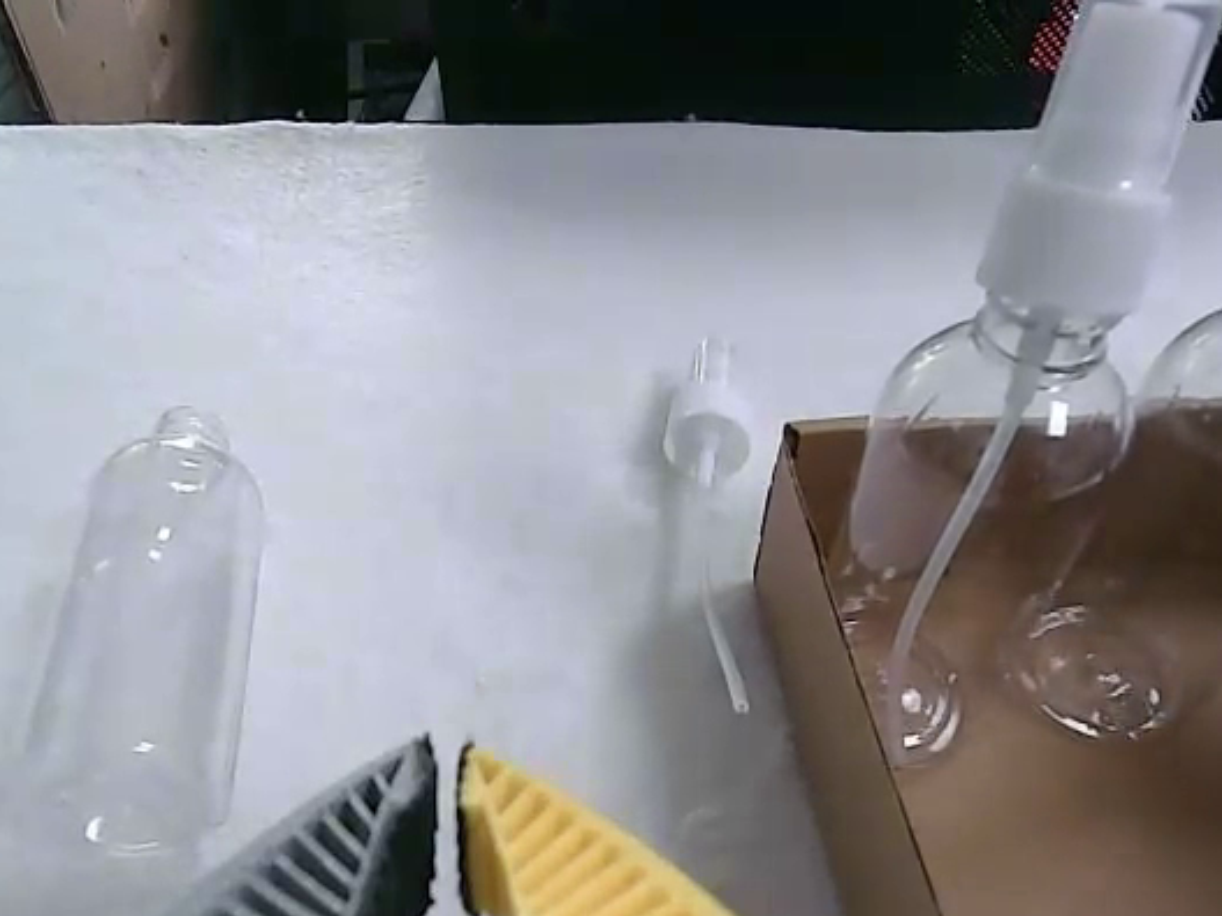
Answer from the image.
**What does the bottle at pixel (133,729) measure across? Reply in plain English.**
The bottle at pixel (133,729) is approximately 4.9 centimetres in width.

**What's the 3D distance the bottle at pixel (133,729) to the cardboard box at pixel (1046,887)? Reply in plain English.**
A string stretched from the bottle at pixel (133,729) to the cardboard box at pixel (1046,887) would measure 19.7 centimetres.

